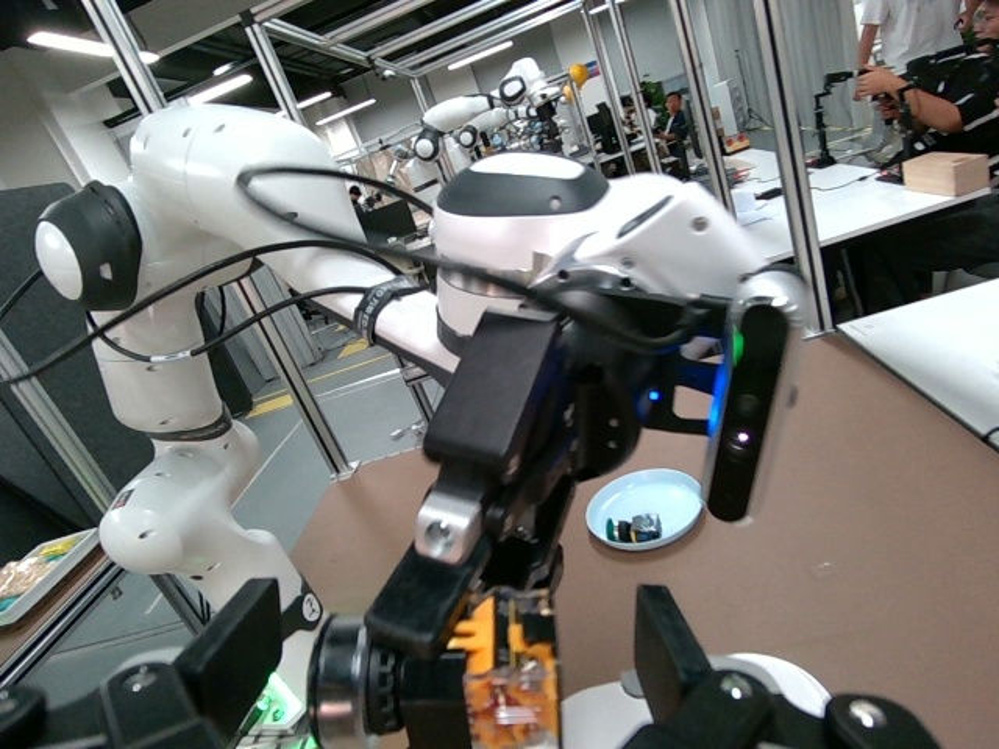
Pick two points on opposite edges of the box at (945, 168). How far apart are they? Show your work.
Real span ≈ 12.8 cm
Edges: (945, 153), (945, 195)
Span in the image = 195 - 153 = 42 px
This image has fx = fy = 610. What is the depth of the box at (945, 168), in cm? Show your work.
Depth = focal length × real span / span in the image = 610 × 12.8 / 42 = 185.9 cm
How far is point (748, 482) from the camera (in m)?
0.24
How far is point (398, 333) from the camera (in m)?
0.38
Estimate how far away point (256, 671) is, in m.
0.13
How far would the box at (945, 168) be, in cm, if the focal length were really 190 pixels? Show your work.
Depth = focal length × real span / span in the image = 190 × 12.8 / 42 = 57.9 cm
